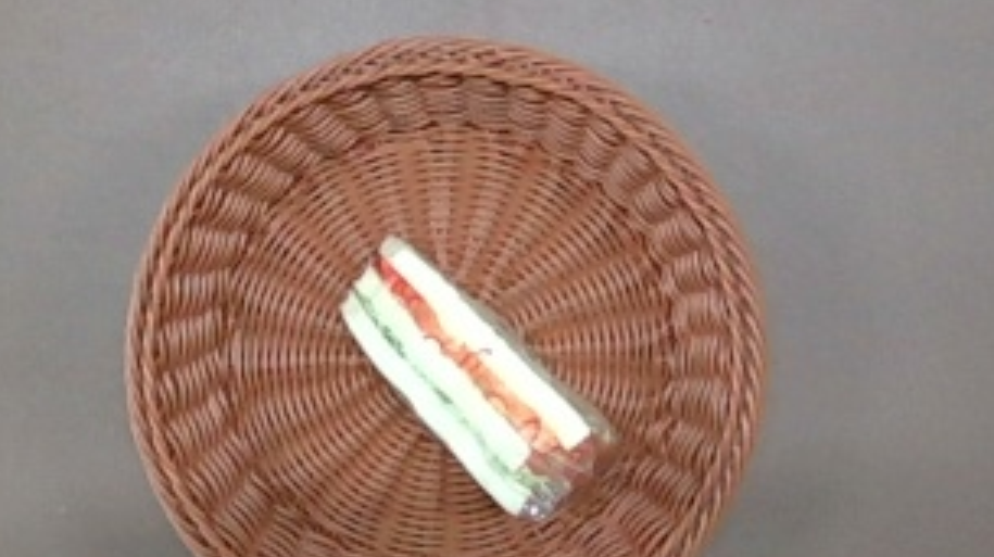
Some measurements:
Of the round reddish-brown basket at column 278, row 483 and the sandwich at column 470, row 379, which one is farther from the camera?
round reddish-brown basket
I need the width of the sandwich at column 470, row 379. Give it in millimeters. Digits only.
54
